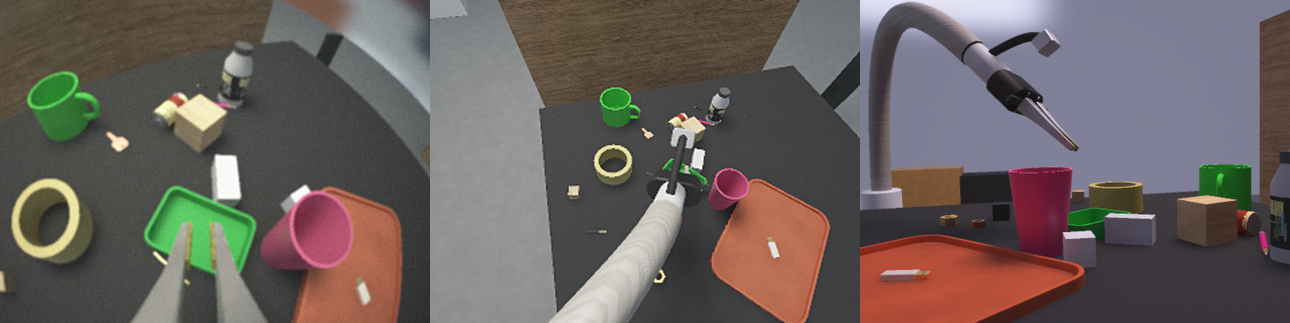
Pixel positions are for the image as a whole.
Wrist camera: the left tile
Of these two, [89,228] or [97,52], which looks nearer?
[89,228]

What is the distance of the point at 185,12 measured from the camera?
508 mm

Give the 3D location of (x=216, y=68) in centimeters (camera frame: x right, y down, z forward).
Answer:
(0.7, -21.3, 46.4)

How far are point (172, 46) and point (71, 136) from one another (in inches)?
17.09

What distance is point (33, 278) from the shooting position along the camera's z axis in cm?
17.8

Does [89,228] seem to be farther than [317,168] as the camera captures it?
No

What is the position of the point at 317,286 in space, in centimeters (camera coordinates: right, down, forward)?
(14.3, 17.0, 24.0)

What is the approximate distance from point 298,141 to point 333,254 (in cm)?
23.3

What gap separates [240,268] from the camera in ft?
0.730

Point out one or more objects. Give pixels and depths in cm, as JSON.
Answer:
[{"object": "cup", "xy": [312, 234], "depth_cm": 24.0}, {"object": "key", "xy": [118, 142], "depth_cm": 30.8}, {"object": "tray", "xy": [201, 216], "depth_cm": 27.2}, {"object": "block", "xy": [225, 181], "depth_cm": 27.0}, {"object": "cube", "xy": [199, 123], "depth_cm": 29.0}, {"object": "battery", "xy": [167, 110], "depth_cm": 32.2}]

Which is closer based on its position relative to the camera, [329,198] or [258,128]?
[329,198]

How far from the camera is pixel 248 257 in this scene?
25.5 centimetres

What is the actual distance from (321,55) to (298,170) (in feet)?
3.746

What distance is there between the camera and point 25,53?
0.318 metres

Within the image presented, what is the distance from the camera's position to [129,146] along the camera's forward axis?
0.313 metres

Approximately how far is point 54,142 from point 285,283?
0.409 meters

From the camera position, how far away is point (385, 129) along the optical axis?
0.474 meters

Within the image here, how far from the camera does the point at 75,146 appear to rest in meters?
0.294
